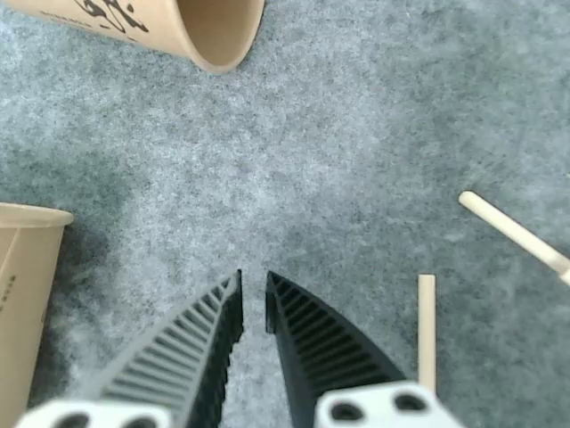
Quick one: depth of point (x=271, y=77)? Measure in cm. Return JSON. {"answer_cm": 16.2}
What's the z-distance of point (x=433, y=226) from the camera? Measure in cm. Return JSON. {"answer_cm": 14.9}
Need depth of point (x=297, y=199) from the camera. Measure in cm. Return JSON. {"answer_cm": 15.5}
